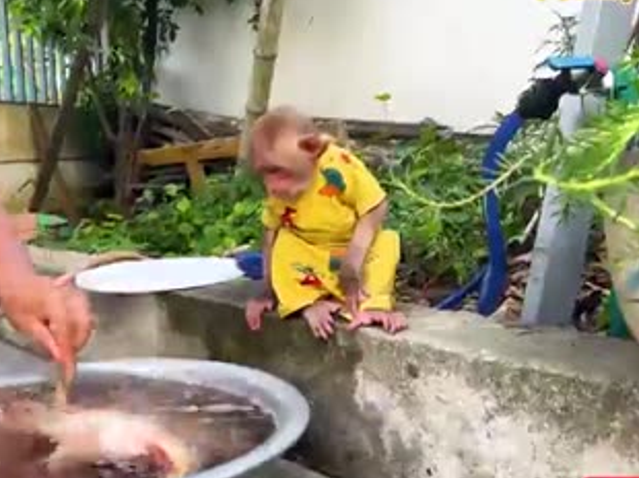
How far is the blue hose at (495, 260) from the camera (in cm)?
154.5
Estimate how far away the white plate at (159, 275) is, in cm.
196.7
